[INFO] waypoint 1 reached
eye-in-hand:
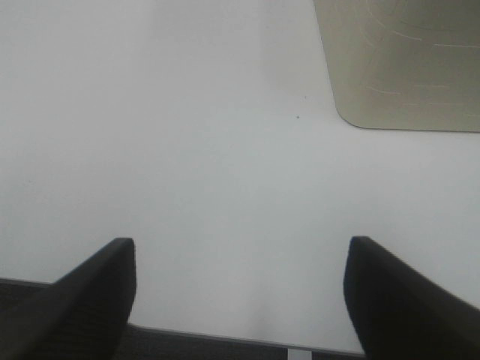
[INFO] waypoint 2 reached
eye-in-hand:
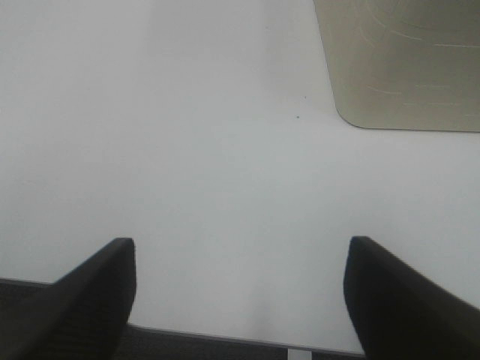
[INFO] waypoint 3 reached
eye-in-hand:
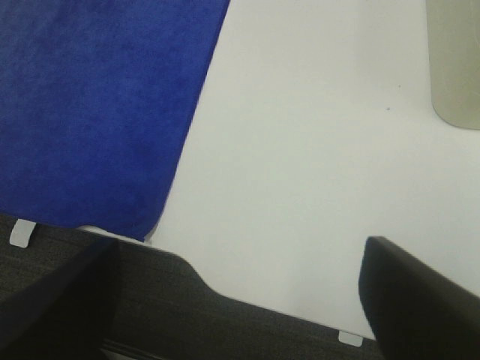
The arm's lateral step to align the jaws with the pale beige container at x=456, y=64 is 21.3 centimetres to the right.
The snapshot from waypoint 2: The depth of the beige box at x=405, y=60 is 33.7 centimetres.
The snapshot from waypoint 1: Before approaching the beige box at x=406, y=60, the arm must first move 15.3 centimetres to the right and 4.1 centimetres up.
